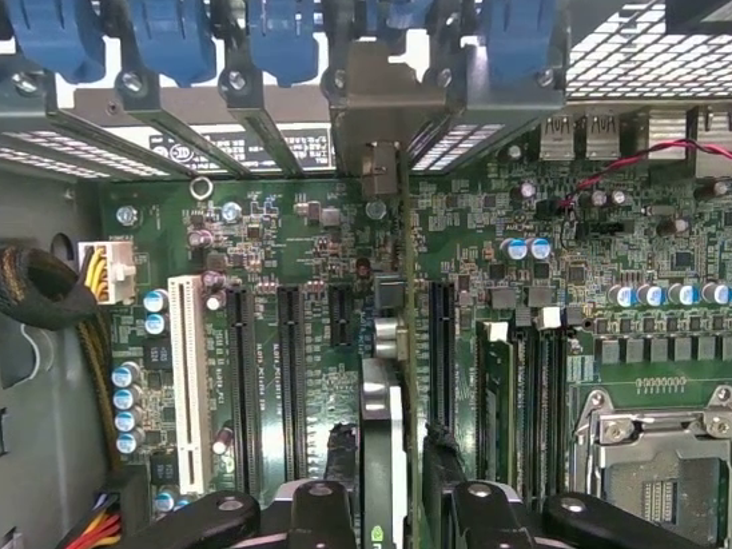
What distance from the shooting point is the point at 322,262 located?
0.215m

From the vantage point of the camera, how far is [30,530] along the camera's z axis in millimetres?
168

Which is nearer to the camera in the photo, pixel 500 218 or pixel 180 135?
pixel 180 135

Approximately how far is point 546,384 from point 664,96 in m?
0.117

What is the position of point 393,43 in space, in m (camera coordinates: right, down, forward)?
(0.005, -0.045, 0.103)

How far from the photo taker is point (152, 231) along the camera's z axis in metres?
0.212

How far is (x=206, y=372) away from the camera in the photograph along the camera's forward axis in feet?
0.703

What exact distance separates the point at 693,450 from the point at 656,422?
0.021 metres

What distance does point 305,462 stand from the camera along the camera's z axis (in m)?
0.219

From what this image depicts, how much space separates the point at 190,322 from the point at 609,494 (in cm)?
19.1

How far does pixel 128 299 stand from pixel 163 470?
0.072 m

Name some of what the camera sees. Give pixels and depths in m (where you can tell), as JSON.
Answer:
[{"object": "CPU socket", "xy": [660, 461], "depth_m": 0.223}, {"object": "gpu", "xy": [386, 388]}, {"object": "motherboard", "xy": [274, 227], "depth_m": 0.214}]

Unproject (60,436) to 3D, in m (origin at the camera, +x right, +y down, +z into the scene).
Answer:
(-0.111, 0.059, 0.188)

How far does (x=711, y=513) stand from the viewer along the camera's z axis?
0.744 ft

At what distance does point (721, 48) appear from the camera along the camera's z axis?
13.3 cm

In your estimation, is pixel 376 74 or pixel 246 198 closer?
pixel 376 74

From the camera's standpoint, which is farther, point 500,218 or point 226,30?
point 500,218

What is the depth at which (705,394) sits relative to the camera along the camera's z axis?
0.736 feet
